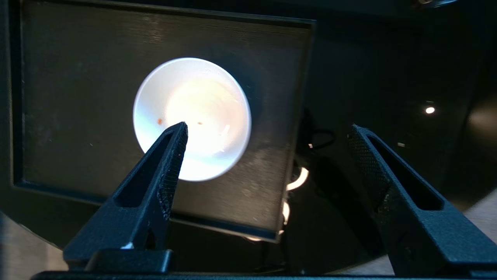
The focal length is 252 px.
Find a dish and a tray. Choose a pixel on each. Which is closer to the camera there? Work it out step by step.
Dish: at (192, 116), depth ~ 29.3 cm
Tray: at (77, 78), depth ~ 32.3 cm
Depths: 29.3 < 32.3
Closer to the camera: dish
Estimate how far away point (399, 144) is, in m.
0.276
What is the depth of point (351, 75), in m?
0.275
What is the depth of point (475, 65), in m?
0.255
